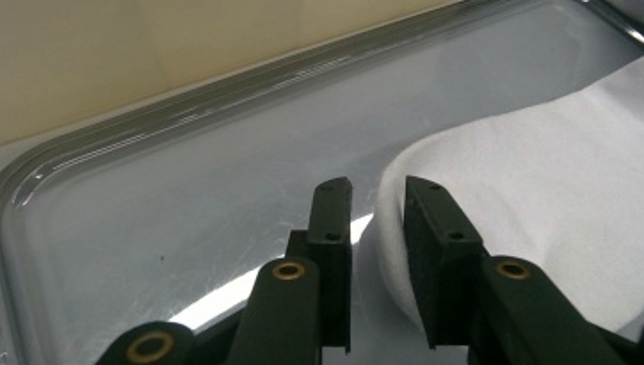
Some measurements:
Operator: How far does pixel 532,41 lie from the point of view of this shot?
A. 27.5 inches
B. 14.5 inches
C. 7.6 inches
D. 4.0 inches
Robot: C
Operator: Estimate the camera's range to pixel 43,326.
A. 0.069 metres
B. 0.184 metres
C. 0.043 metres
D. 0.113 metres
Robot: D
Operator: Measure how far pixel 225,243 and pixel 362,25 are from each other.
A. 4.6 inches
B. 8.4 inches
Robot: A
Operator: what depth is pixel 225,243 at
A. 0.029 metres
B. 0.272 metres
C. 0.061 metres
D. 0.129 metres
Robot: D
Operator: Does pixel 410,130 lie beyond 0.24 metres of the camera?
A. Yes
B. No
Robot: B
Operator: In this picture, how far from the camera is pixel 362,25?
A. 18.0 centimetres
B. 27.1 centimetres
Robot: A
